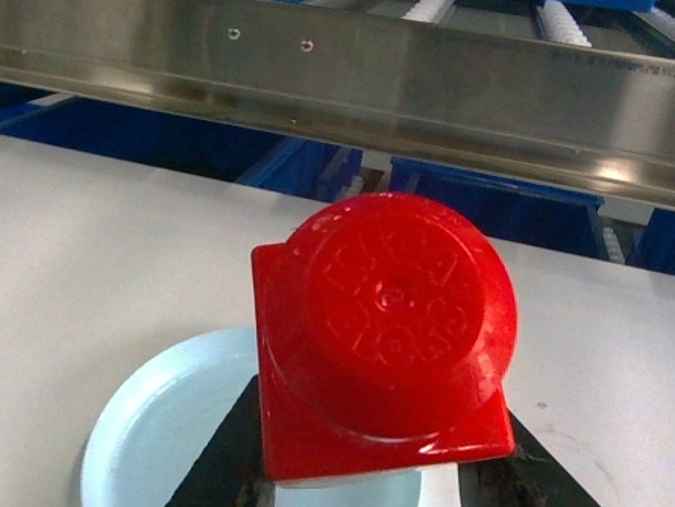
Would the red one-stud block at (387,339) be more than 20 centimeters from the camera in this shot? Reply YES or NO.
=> NO
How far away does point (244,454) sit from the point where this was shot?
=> about 7.5 centimeters
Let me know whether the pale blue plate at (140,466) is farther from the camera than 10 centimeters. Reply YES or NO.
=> YES
